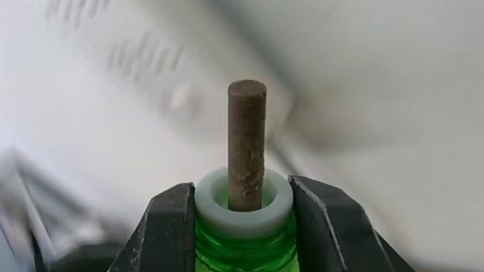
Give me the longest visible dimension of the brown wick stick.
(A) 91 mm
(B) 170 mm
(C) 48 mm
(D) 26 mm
D

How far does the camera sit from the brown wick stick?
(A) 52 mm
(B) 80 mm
B

